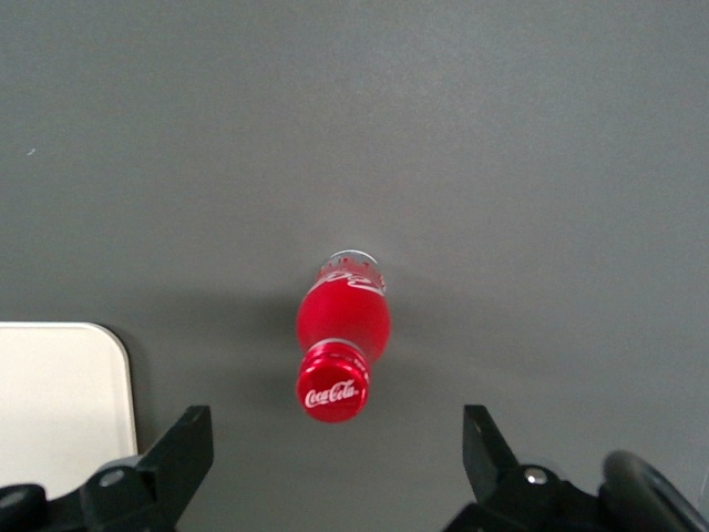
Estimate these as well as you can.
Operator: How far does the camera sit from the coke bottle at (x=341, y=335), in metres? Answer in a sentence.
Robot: The distance between the lens and the coke bottle at (x=341, y=335) is 0.179 m.
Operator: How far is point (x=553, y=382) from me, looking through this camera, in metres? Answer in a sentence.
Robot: In camera coordinates, point (x=553, y=382) has a depth of 0.348 m.
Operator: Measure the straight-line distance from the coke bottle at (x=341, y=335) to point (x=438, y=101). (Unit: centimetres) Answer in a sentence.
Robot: The distance from the coke bottle at (x=341, y=335) to point (x=438, y=101) is 20.7 cm.
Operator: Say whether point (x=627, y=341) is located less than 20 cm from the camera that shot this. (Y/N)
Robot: N
